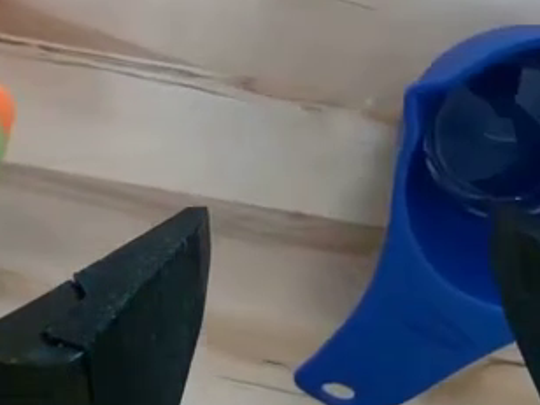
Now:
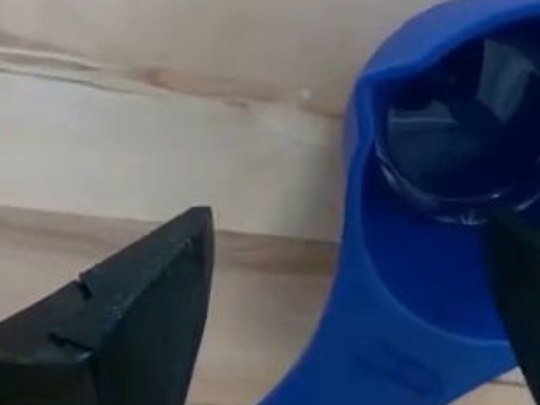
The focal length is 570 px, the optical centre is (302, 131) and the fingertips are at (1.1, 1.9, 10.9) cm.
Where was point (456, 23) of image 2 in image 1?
[485, 50]
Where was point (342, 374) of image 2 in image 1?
[387, 334]
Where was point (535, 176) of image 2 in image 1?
out of view
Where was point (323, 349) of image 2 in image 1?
[369, 314]
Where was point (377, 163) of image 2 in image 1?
[424, 163]
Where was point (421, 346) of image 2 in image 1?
[454, 309]
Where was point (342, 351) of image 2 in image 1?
[387, 316]
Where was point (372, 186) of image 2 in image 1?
[418, 182]
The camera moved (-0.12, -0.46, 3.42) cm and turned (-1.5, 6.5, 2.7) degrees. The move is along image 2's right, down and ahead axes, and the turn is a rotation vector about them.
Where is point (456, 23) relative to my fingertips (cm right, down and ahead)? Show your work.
In image 1: (485, 50)
Lens distortion: small
Corrected for the turn = (485, 50) rotated by (1.5, -6.5, -2.7) degrees = (412, 30)
Shift in x = 412 − 456 = -44 px
Pixels from centre = 412 − 302 = 110 px
Depth = (focal length × move right − pixels from centre × move ahead) / shift = (570 × (-0.12) − 110 × 3.42) / (-44) = (-68.4 − 376.2) / (-44) = -444.6 / (-44) = 10.1 cm
Right of the camera = (x − centre x) × depth / focal length = (456 − 302) × 10.1 / 570 = 2.7 cm
Down from the camera = (y − centre y) × depth / focal length = (23 − 131) × 10.1 / 570 = -1.9 cm
Offset = (right, down, depth) − fingertips = (2.7, -1.9, 10.1) − (1.1, 1.9, 10.9) = (1.6, -3.8, -0.8) cm
Between the fingers? no
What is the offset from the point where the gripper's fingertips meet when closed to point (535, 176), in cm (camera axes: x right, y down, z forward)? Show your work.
In image 1: out of view, so can't triangulate
Depth ≈ 15.3 cm
Right of the camera = (x − centre x) × depth / focal length = (535 − 302) × 15.3 / 570 = 6.3 cm
Down from the camera = (y − centre y) × depth / focal length = (176 − 131) × 15.3 / 570 = 1.2 cm
Offset = (right, down, depth) − fingertips = (6.3, 1.2, 15.3) − (1.1, 1.9, 10.9) = (5.2, -0.7, 4.4) cm
Between the fingers? no
